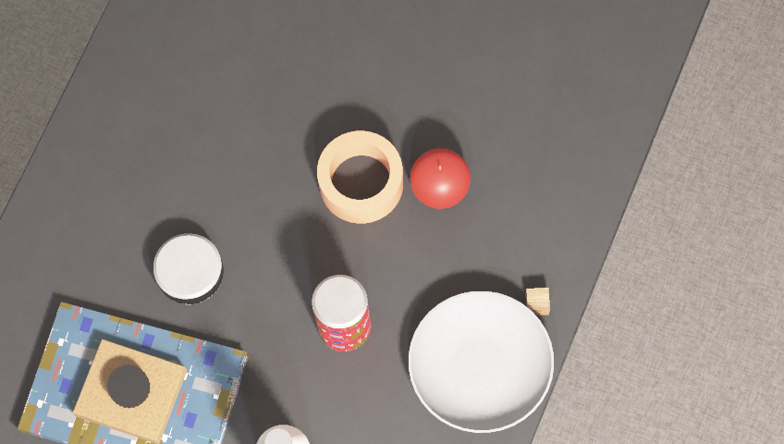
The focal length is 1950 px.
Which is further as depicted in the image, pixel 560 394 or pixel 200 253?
pixel 560 394

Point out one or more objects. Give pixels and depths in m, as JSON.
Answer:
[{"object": "bowl", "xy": [481, 362], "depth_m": 2.413}, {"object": "book", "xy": [75, 360], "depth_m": 2.410}]

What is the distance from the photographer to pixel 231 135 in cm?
251.7

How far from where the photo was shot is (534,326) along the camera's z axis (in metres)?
2.396

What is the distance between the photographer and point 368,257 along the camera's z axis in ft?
8.077

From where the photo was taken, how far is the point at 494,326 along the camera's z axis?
95.34 inches

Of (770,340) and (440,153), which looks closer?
(440,153)

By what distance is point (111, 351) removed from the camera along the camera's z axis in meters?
2.388

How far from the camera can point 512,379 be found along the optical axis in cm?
240.4

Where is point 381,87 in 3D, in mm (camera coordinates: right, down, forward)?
(-14, -174, 2532)

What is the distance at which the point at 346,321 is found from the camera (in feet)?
7.582

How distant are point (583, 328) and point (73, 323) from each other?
1172mm

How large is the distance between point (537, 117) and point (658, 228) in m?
0.937

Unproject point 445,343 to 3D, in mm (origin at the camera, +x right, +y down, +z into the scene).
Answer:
(66, 150, 2418)

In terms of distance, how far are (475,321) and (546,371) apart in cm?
11.2

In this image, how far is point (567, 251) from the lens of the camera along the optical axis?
2457 mm

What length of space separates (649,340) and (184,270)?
3.787ft
